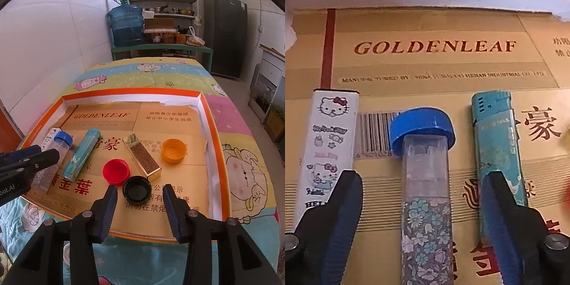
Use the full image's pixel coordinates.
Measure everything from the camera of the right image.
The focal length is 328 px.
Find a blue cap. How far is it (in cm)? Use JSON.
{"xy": [423, 130], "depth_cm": 14.3}
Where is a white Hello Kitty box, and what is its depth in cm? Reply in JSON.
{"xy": [330, 150], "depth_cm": 14.6}
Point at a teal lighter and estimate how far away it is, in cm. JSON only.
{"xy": [497, 150], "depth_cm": 15.8}
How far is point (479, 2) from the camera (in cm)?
24.7
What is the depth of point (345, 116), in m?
0.158
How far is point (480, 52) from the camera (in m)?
0.221
